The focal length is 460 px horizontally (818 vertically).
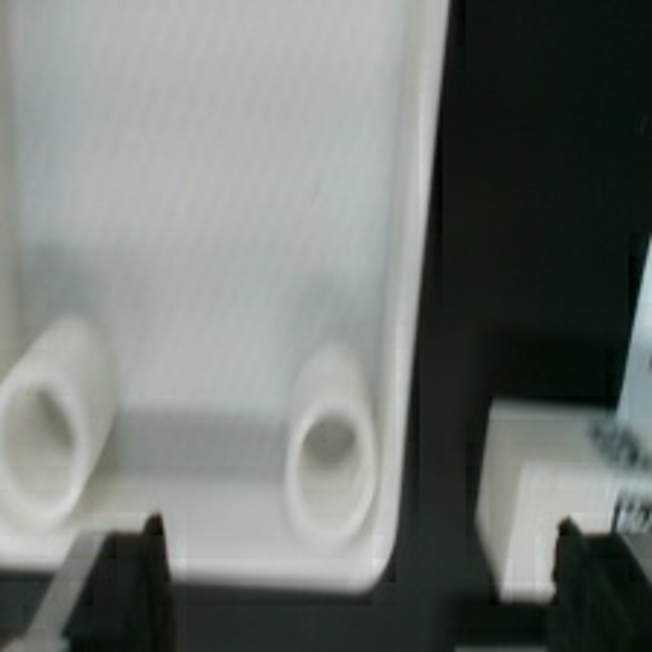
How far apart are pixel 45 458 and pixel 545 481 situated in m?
0.19

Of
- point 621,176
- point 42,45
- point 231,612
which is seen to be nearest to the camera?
point 42,45

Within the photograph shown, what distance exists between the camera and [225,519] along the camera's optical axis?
18.2 centimetres

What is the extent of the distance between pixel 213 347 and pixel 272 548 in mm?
50

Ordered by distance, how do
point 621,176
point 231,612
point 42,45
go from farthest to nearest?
point 231,612 → point 621,176 → point 42,45

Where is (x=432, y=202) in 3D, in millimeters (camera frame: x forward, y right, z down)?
(183, 40, -27)

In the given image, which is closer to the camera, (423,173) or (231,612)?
(423,173)

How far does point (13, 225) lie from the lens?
171mm

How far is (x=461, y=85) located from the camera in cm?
17.6

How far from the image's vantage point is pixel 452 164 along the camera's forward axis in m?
0.18

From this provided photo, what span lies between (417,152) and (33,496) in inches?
6.10

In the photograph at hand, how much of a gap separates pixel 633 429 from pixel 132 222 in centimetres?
21.8

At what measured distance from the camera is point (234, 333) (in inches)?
7.24

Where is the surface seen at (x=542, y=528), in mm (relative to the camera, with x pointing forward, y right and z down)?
(176, 81, 44)

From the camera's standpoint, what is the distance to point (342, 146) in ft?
0.57

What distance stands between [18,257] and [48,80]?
1.57 inches

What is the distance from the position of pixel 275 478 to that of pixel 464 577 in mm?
93

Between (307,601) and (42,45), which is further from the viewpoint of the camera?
(307,601)

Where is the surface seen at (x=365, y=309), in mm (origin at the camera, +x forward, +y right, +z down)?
(186, 14, -2)

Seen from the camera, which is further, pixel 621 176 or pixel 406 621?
pixel 406 621

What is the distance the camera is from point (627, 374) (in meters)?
0.20

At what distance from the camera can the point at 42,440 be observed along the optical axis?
17.7 centimetres

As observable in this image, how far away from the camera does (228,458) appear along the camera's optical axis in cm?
19.3
